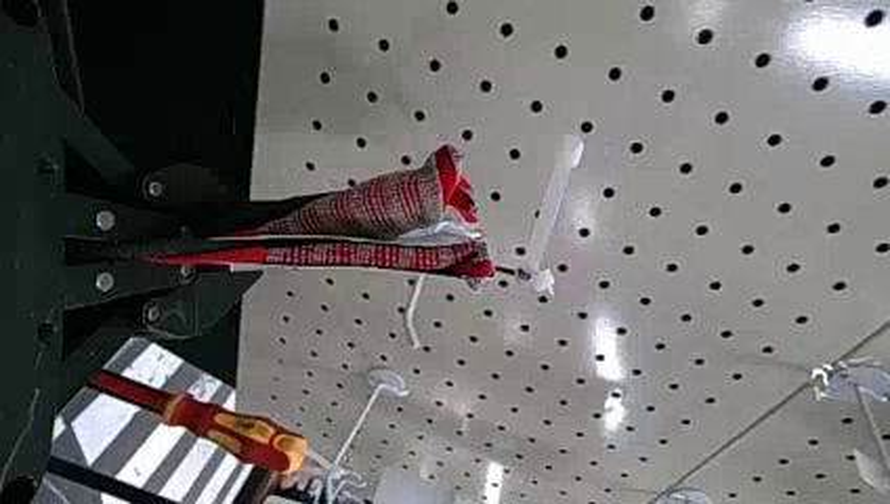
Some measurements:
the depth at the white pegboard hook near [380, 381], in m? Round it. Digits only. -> 0.39
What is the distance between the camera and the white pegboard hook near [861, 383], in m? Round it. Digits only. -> 0.29
